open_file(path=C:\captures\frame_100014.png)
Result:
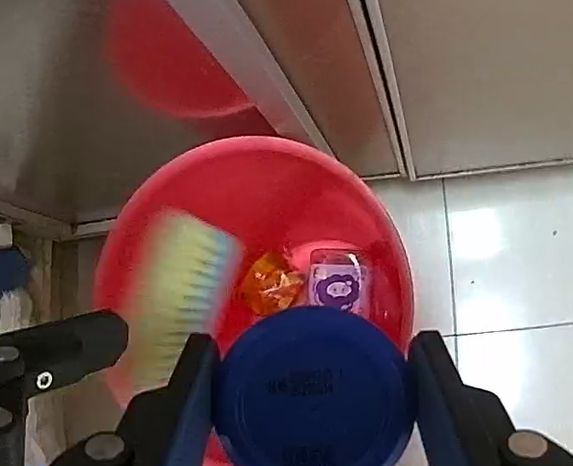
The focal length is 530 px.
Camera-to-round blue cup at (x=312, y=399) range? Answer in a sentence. Looking through the camera, the round blue cup at (x=312, y=399) is about 9.9 cm away.
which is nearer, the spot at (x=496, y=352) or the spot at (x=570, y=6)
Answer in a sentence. Of the spot at (x=496, y=352) and the spot at (x=570, y=6), the one in front from the camera's view is the spot at (x=570, y=6).
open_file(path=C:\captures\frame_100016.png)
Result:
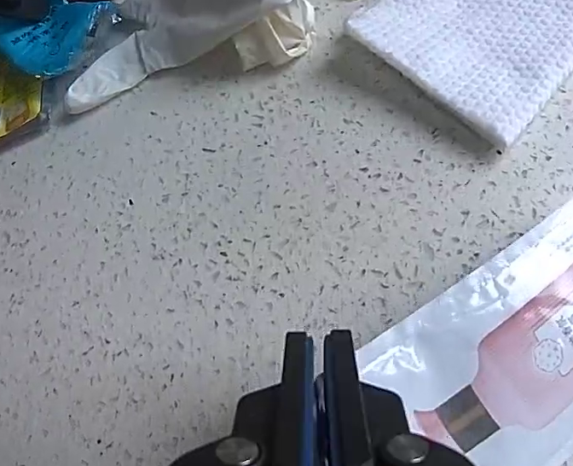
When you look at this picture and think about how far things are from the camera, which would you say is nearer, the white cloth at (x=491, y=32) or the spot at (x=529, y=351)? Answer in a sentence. Between the white cloth at (x=491, y=32) and the spot at (x=529, y=351), the lens is nearest to the spot at (x=529, y=351).
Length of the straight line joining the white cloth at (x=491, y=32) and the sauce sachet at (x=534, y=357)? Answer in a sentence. The white cloth at (x=491, y=32) and the sauce sachet at (x=534, y=357) are 11.2 cm apart.
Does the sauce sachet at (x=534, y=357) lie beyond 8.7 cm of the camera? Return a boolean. True
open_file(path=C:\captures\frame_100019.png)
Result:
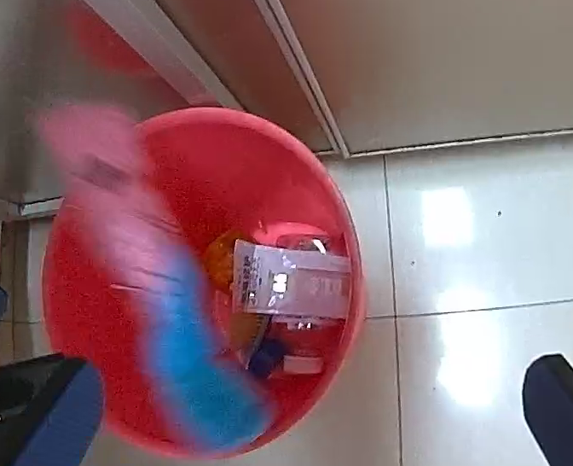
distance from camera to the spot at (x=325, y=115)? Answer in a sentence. From the lens, the spot at (x=325, y=115) is about 35.8 cm away.
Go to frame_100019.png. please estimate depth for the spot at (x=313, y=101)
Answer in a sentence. Relative to the camera, the spot at (x=313, y=101) sits at a depth of 33.5 cm.
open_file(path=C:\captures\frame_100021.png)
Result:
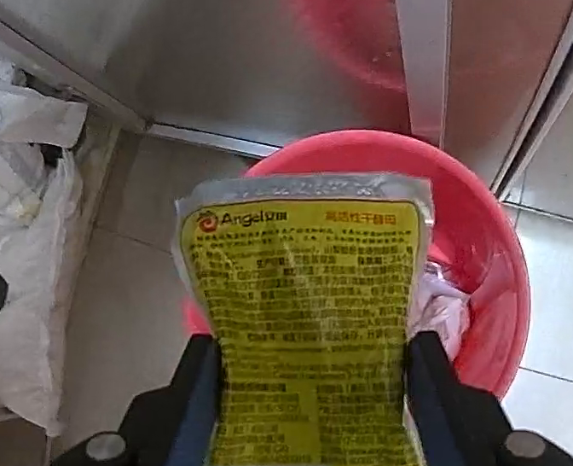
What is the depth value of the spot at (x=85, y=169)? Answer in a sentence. The spot at (x=85, y=169) is at a depth of 50.4 cm.
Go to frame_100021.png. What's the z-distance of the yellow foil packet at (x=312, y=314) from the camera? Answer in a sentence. The estimated depth of the yellow foil packet at (x=312, y=314) from the camera is 10.8 cm.
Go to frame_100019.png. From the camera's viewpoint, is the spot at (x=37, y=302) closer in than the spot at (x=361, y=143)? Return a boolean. False
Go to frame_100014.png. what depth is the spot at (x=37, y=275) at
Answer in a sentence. By my estimate, the spot at (x=37, y=275) is 50.6 cm from the camera.
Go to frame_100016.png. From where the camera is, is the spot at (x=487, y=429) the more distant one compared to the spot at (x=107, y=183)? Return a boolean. False
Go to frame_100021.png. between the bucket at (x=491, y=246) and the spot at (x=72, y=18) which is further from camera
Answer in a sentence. Of the bucket at (x=491, y=246) and the spot at (x=72, y=18), the more remote from the camera is the bucket at (x=491, y=246).
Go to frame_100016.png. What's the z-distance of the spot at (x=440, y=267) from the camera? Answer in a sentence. Looking through the camera, the spot at (x=440, y=267) is about 14.6 cm away.
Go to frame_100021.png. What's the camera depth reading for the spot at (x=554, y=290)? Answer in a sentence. The image puts the spot at (x=554, y=290) at a depth of 44.4 cm.
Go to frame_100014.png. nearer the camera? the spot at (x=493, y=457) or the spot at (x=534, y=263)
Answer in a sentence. When the spot at (x=493, y=457) and the spot at (x=534, y=263) are compared by distance to the camera, the closer is the spot at (x=493, y=457).
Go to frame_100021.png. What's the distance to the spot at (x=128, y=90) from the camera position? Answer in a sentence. Looking through the camera, the spot at (x=128, y=90) is about 39.8 cm away.
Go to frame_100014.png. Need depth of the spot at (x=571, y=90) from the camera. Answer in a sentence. Seen from the camera, the spot at (x=571, y=90) lies at a depth of 27.3 cm.
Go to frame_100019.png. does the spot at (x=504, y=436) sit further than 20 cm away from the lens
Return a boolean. True
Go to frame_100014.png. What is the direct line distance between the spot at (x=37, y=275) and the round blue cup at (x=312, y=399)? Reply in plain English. Straight-line distance, the spot at (x=37, y=275) to the round blue cup at (x=312, y=399): 48.8 cm.
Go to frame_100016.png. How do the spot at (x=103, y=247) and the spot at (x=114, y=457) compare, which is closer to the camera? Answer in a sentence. Between the spot at (x=114, y=457) and the spot at (x=103, y=247), the nearer to the camera turns out to be the spot at (x=114, y=457).
